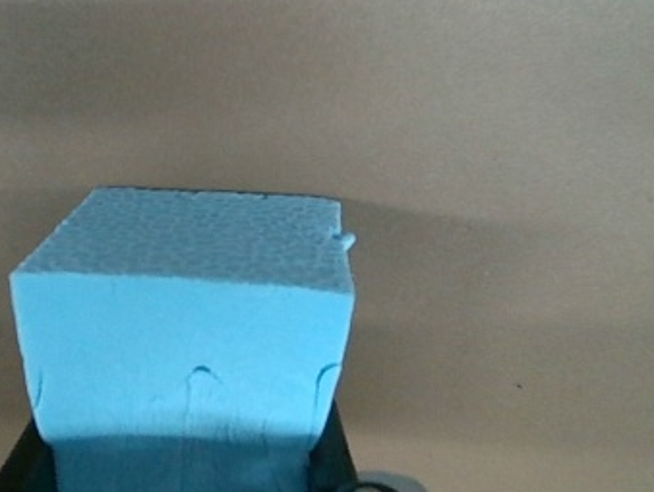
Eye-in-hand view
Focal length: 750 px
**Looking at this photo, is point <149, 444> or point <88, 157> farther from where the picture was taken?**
Point <88, 157>.

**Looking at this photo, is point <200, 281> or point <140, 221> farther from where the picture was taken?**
Point <140, 221>.

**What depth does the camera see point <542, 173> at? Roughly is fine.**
7 inches.

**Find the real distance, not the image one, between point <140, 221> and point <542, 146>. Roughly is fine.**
4 inches.

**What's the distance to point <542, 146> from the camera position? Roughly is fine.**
7 inches.

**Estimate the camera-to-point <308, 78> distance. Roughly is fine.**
6 inches.

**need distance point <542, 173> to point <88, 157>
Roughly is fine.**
4 inches.

